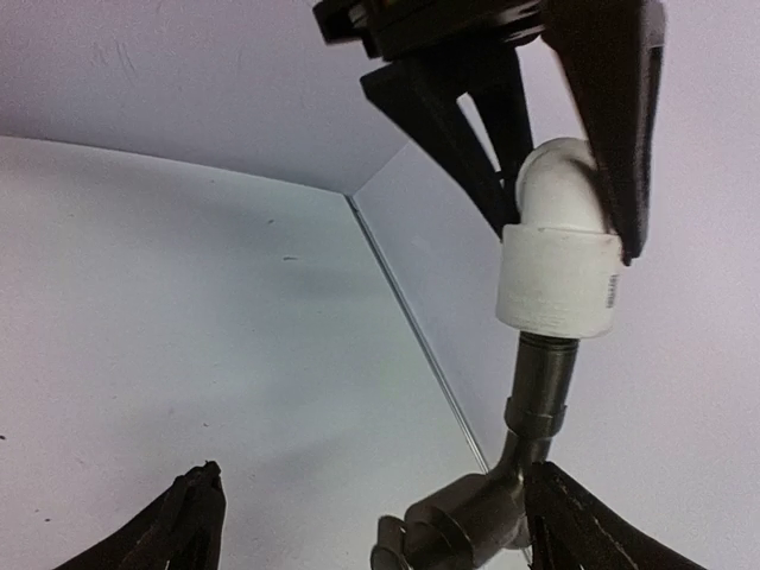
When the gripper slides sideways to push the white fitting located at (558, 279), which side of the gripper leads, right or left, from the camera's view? right
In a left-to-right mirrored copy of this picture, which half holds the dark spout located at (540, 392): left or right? left
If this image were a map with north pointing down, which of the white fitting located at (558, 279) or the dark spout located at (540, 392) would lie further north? the dark spout
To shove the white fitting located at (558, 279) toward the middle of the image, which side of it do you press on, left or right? right
